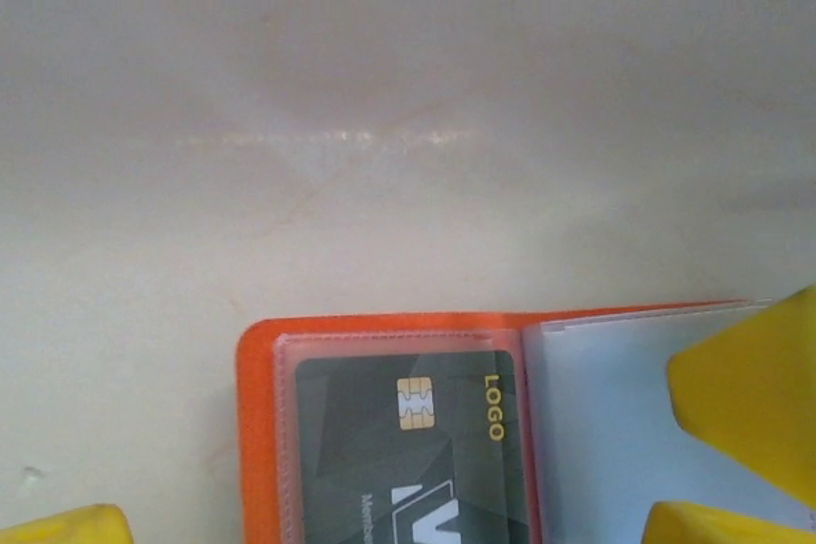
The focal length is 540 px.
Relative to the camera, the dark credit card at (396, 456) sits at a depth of 4 inches.
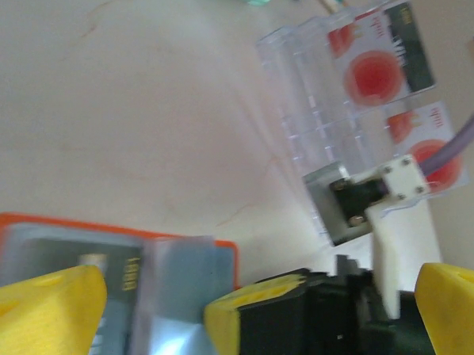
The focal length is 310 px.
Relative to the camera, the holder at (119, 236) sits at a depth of 7 inches.
